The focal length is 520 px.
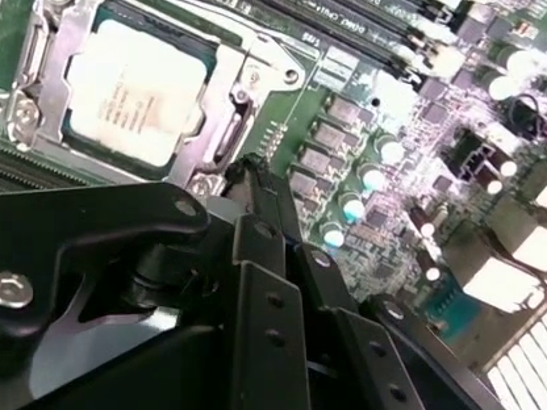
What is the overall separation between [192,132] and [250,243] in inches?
3.40

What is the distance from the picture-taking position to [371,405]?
0.08 meters

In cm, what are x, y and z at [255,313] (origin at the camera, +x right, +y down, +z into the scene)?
(-0.3, 1.8, 8.7)

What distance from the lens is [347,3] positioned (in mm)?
177

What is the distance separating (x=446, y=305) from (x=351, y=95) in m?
0.10

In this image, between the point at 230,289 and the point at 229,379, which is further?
the point at 230,289

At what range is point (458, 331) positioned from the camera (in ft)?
0.76

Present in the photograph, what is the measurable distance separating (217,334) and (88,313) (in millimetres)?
29

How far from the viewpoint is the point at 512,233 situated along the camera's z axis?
20.2 cm

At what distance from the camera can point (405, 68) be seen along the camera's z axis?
0.18m

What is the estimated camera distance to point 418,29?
0.18 meters

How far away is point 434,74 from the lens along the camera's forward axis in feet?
0.57

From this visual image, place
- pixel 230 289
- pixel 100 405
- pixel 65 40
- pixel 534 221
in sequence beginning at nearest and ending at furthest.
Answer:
1. pixel 100 405
2. pixel 230 289
3. pixel 65 40
4. pixel 534 221

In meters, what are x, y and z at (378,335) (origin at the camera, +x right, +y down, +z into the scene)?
(0.020, 0.025, 0.102)

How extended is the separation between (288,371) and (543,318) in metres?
0.15

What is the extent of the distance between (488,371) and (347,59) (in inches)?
5.20

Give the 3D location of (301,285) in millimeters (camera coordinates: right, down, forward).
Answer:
(6, 18, 118)

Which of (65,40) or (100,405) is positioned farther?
(65,40)

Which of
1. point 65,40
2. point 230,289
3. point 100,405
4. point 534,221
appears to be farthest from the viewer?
point 534,221

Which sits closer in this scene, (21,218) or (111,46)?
(21,218)

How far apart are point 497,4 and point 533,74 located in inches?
1.15

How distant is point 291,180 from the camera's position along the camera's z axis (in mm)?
200

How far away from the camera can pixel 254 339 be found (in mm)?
81
